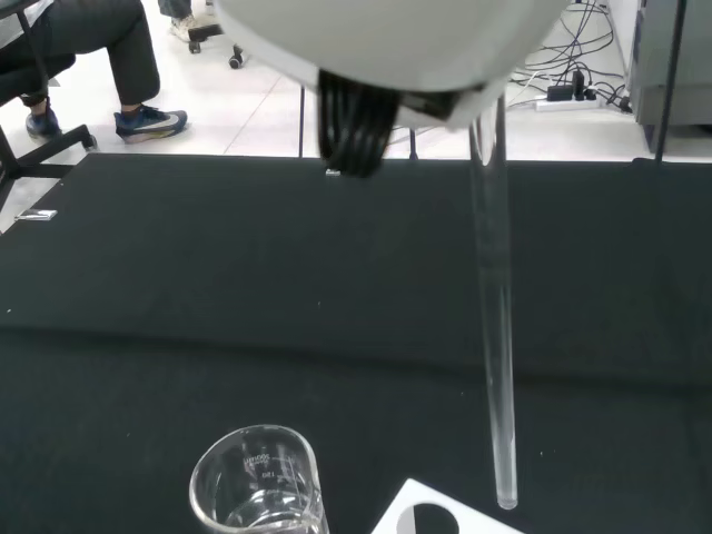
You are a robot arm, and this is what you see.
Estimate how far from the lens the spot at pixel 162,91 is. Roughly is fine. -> The camera is separated from the spot at pixel 162,91 by 2991 millimetres.
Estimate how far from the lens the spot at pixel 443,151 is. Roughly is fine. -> The camera is separated from the spot at pixel 443,151 by 2329 millimetres.
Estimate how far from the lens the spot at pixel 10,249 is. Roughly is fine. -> The camera is separated from the spot at pixel 10,249 by 743 millimetres.
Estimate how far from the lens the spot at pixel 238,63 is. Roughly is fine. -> The camera is separated from the spot at pixel 238,63 by 3163 millimetres.
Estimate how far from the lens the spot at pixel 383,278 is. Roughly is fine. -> The camera is separated from the spot at pixel 383,278 by 640 millimetres.
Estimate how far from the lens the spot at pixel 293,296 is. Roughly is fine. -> The camera is separated from the spot at pixel 293,296 by 632 millimetres.
